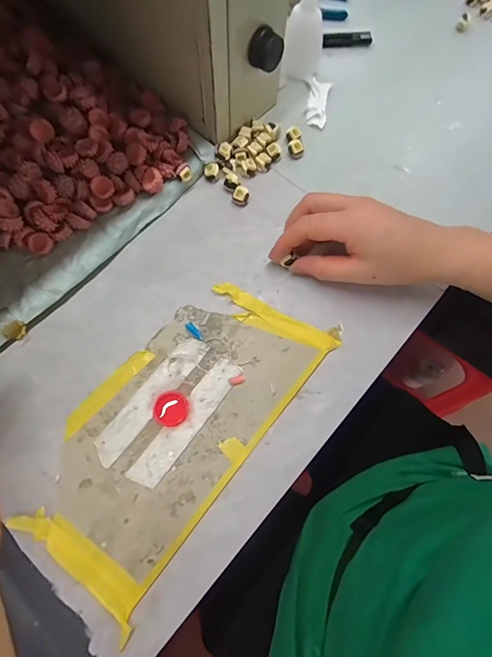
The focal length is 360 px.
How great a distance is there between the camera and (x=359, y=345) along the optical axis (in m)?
0.314

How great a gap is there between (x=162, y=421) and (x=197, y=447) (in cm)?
3.4

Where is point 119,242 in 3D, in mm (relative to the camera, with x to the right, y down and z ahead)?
(-118, -80, 333)

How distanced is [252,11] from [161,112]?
0.390ft

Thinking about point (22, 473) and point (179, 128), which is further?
point (179, 128)

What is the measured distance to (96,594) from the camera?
0.242m

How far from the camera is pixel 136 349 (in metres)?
0.303

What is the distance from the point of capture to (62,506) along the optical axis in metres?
0.261

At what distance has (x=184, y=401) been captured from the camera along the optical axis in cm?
28.8

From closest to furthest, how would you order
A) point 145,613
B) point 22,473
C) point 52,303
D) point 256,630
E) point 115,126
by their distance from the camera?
1. point 145,613
2. point 22,473
3. point 52,303
4. point 115,126
5. point 256,630

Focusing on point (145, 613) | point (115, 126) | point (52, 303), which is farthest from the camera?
point (115, 126)

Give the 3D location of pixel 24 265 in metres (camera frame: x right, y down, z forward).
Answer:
(-0.197, -0.056, 0.318)

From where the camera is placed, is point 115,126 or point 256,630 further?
point 256,630

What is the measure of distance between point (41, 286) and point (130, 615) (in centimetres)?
25.8

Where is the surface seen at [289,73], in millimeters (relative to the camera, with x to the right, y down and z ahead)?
(51, -298, 419)

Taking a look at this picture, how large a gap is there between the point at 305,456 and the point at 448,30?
1.843 ft

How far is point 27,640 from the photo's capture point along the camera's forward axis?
0.232 m

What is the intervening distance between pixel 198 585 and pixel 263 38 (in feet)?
1.467

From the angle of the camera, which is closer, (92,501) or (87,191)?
(92,501)

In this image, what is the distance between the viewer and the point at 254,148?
14.79 inches

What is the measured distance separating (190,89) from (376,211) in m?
0.210

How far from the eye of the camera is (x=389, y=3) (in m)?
0.473

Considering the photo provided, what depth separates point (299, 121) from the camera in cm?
40.8
